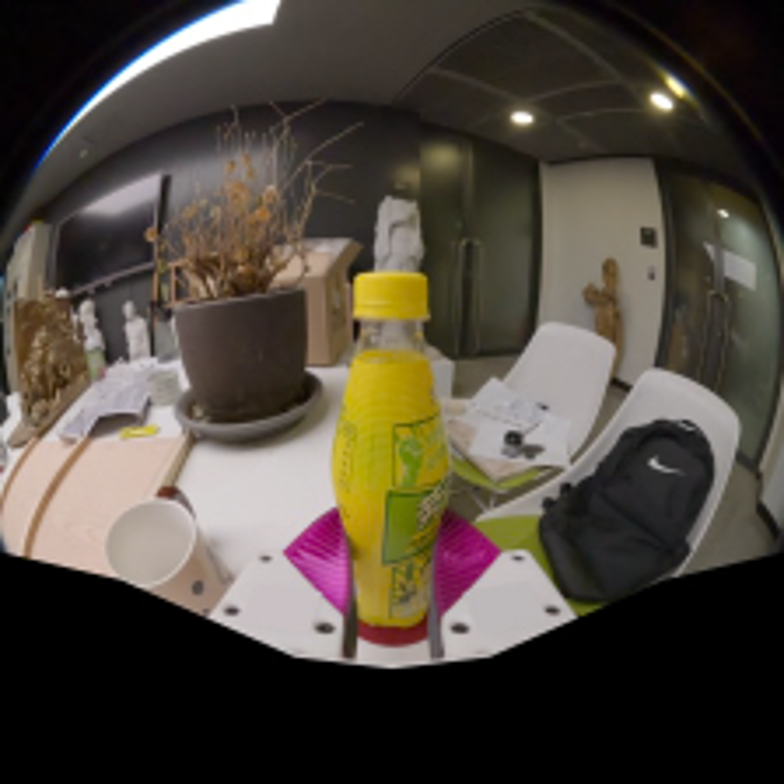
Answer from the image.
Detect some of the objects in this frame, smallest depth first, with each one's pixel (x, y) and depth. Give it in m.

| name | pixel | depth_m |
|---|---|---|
| dark plant pot | [243, 358] | 0.385 |
| plant saucer | [183, 411] | 0.425 |
| cardboard box | [330, 330] | 0.729 |
| white chair | [565, 369] | 0.981 |
| white statue | [397, 236] | 1.986 |
| brown wooden sculpture | [607, 306] | 2.328 |

